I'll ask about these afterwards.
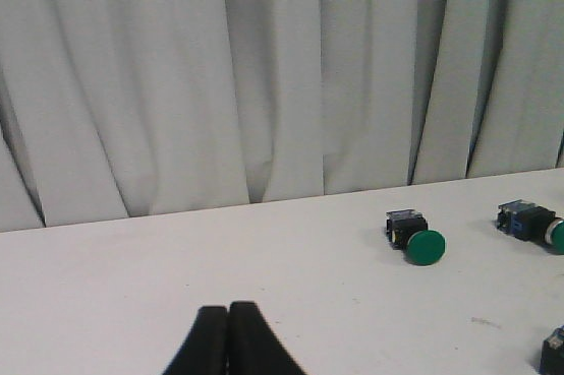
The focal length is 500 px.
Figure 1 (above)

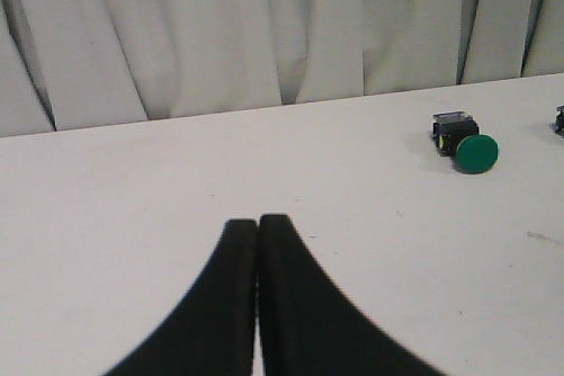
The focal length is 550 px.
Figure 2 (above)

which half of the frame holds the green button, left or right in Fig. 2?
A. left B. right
B
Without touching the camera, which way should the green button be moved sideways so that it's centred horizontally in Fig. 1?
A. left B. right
A
